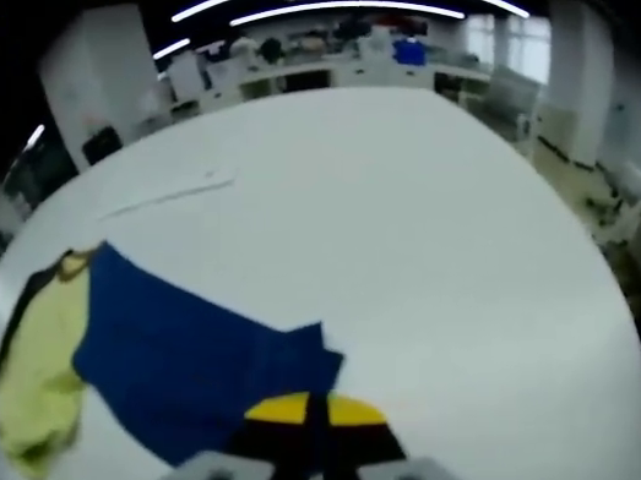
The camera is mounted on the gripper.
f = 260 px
Comparing the thin white strip at pixel (172, 195) and the garment at pixel (184, 356), the more distant object is the thin white strip.
In camera coordinates, the tabletop at pixel (423, 228) has a depth of two hundred twelve millimetres.
Going straight from the tabletop at pixel (423, 228) to the spot at pixel (335, 181) covers one hundred sixteen millimetres.
The spot at pixel (335, 181) sits two hundred eighty-four millimetres from the camera.
